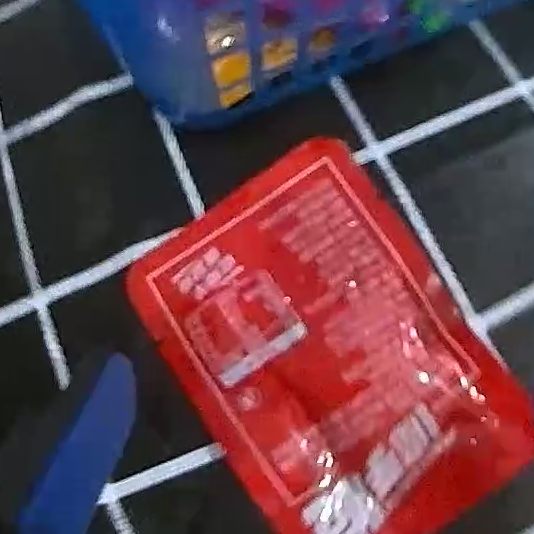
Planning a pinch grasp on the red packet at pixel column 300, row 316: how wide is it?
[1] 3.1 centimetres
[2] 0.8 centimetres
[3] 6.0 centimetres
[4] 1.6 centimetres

[3] 6.0 centimetres

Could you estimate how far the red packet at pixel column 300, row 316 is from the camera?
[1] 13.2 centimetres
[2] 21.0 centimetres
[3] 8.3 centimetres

[1] 13.2 centimetres

